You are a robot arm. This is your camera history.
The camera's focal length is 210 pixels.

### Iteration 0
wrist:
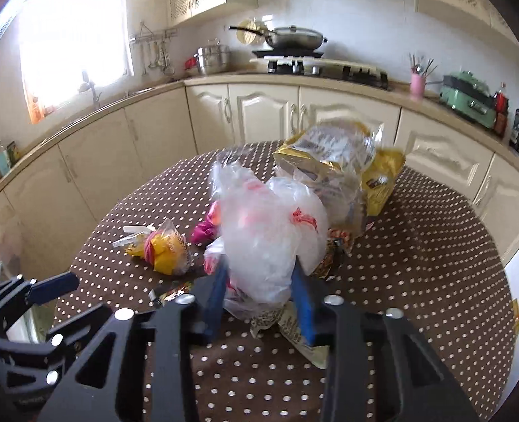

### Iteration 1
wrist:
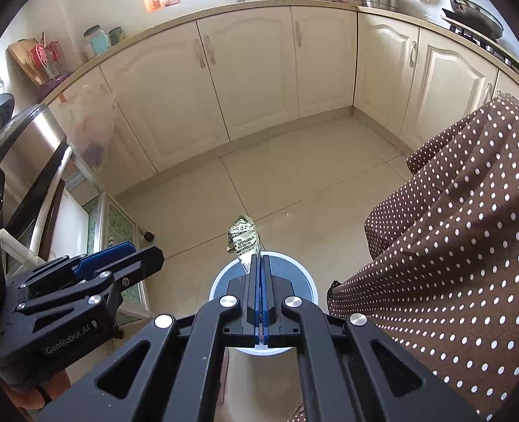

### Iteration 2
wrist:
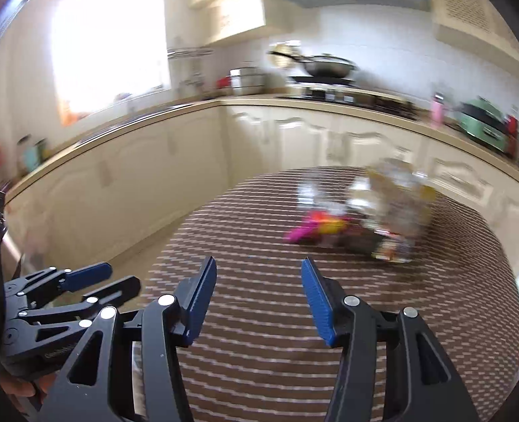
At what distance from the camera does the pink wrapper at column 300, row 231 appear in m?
Somewhere near 0.246 m.
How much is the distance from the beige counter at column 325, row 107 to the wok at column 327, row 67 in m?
It comes to 0.329 m.
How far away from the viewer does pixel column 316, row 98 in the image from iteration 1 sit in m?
The camera is 1.034 m from pixel column 316, row 98 in the image from iteration 1.
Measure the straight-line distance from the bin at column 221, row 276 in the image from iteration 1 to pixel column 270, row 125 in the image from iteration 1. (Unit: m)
Just about 0.892 m.
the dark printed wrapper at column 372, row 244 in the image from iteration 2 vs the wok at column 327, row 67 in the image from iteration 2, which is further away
Farther: the wok
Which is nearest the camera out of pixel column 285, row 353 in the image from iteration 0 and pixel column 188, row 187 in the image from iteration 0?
Pixel column 285, row 353 in the image from iteration 0 is nearer the lens.
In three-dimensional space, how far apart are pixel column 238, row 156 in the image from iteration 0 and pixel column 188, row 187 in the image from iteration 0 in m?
approx 0.104 m
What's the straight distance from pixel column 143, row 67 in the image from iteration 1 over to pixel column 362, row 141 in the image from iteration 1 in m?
The distance is about 1.180 m.
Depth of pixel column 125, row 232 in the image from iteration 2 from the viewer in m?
Around 1.081 m.
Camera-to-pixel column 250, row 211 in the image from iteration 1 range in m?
Looks like 0.882 m.
